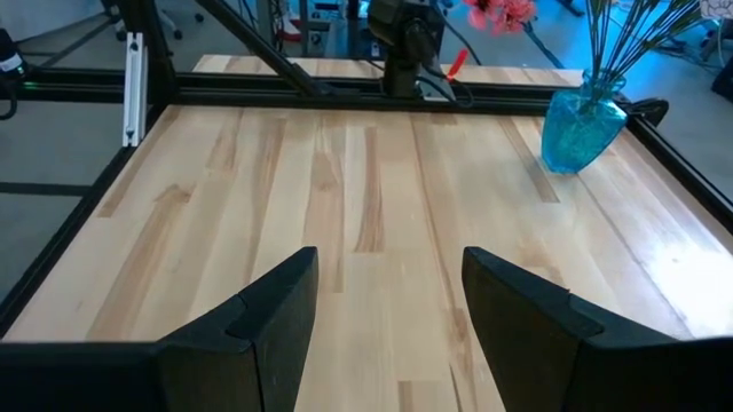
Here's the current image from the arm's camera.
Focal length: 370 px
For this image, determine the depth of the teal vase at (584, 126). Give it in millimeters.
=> 440
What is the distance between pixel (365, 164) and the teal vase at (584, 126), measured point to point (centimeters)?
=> 26.8
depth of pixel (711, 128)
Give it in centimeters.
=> 230.0
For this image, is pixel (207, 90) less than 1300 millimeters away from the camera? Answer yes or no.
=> yes
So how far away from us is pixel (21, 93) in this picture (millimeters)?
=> 554
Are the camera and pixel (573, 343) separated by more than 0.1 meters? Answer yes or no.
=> no
